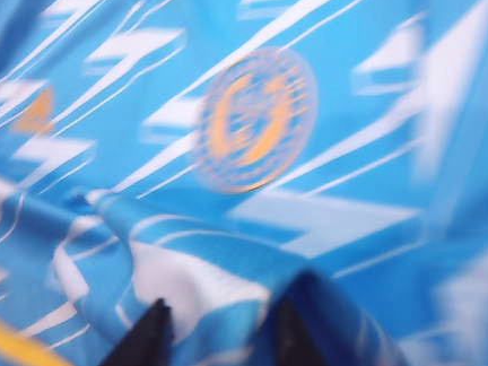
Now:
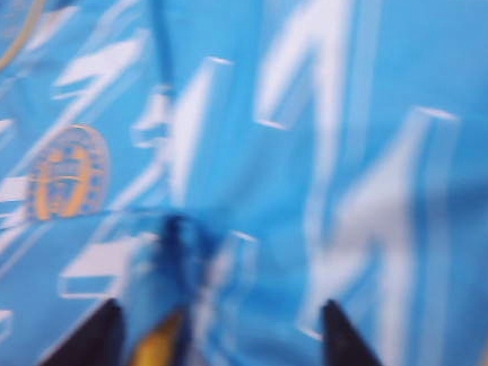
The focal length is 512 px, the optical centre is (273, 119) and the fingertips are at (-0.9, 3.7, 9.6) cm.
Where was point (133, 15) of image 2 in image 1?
out of view
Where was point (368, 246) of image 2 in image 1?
out of view
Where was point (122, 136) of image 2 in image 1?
[341, 74]
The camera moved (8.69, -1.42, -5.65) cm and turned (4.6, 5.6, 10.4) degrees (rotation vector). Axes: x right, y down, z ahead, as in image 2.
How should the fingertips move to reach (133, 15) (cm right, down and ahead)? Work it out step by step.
Match in image 1: out of view, so can't triangulate
Depth by eye: about 30.4 cm
Right of the camera = (x - centre x) * depth / focal length = (133 - 273) * 30.4 / 512 = -8.3 cm
Down from the camera = (y - centre y) * depth / focal length = (15 - 119) * 30.4 / 512 = -6.2 cm
Offset = (right, down, depth) - fingertips = (-8.3, -6.2, 30.4) - (-0.9, 3.7, 9.6) = (-7.4, -9.9, 20.8) cm
Between the fingers? no
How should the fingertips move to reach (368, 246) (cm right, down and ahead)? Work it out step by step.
Match in image 1: out of view, so can't triangulate
Depth by eye: about 19.6 cm
Right of the camera = (x - centre x) * depth / focal length = (368 - 273) * 19.6 / 512 = 3.6 cm
Down from the camera = (y - centre y) * depth / focal length = (246 - 119) * 19.6 / 512 = 4.9 cm
Offset = (right, down, depth) - fingertips = (3.6, 4.9, 19.6) - (-0.9, 3.7, 9.6) = (4.5, 1.2, 10.0) cm
Between the fingers? no
